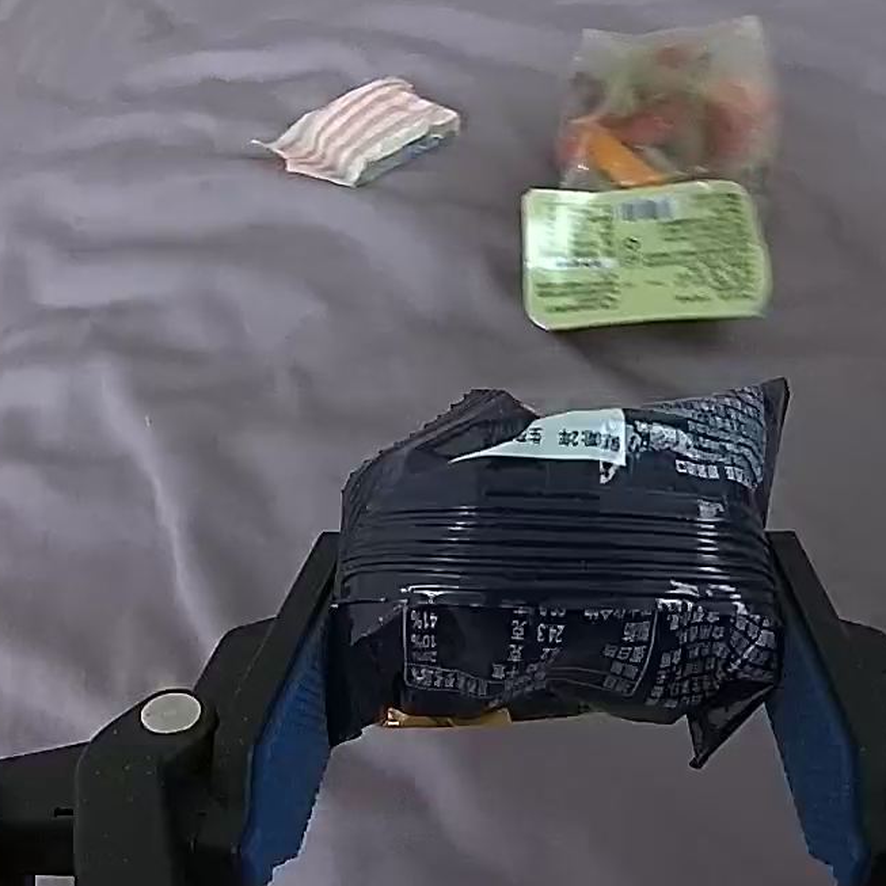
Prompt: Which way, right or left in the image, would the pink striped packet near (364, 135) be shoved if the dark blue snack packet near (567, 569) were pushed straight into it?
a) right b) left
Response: b

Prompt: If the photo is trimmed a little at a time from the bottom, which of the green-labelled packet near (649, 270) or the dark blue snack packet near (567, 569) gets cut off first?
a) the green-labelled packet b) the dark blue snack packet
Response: b

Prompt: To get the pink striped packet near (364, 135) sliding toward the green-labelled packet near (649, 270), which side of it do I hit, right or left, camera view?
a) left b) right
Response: a

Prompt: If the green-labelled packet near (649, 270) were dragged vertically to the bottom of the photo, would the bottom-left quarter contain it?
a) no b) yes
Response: a

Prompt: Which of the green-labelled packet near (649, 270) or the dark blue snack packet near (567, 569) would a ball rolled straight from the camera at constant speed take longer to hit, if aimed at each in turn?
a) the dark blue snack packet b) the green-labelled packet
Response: b

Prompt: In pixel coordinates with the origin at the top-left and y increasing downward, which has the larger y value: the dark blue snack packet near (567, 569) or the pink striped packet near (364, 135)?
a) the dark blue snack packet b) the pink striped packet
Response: a

